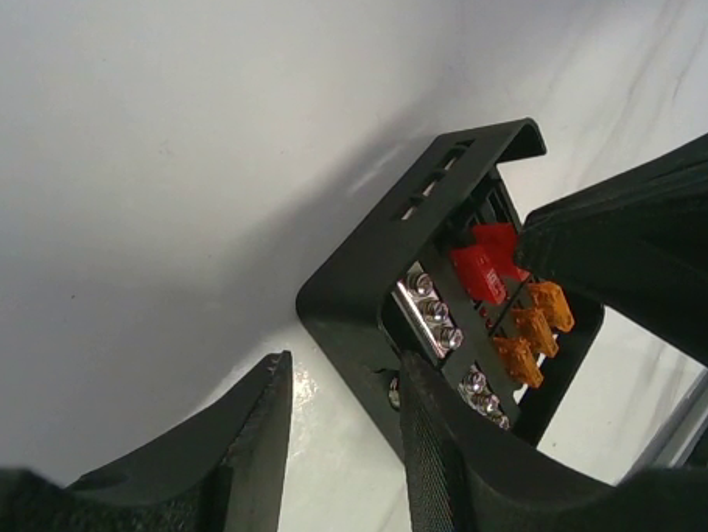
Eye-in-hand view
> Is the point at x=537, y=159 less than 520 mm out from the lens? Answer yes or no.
Yes
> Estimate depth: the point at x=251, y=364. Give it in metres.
Around 0.158 m
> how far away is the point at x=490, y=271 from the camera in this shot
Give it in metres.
Around 0.171 m
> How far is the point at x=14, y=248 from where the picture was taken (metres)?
Around 0.120 m
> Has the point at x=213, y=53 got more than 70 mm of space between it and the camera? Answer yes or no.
Yes
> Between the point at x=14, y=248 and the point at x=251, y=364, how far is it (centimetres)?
Around 6.3 cm
